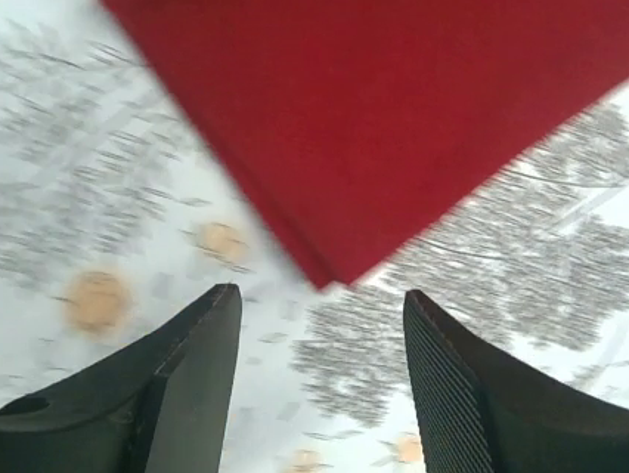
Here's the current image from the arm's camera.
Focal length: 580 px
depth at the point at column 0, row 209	7 in.
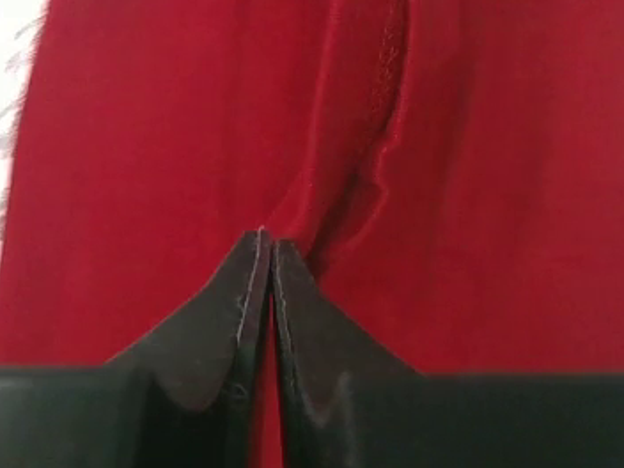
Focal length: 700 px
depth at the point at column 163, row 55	10 in.
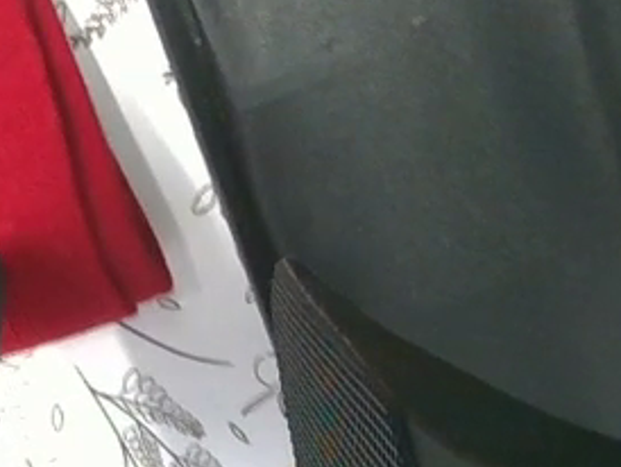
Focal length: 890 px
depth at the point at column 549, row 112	7 in.
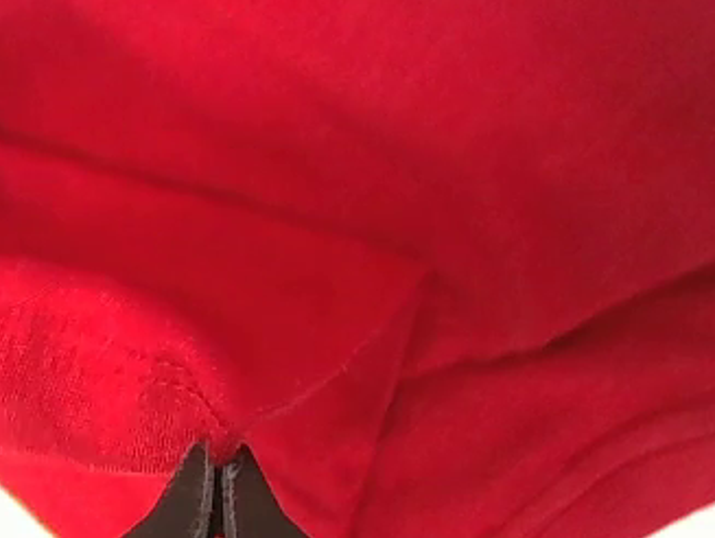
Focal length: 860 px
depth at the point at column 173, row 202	9 in.
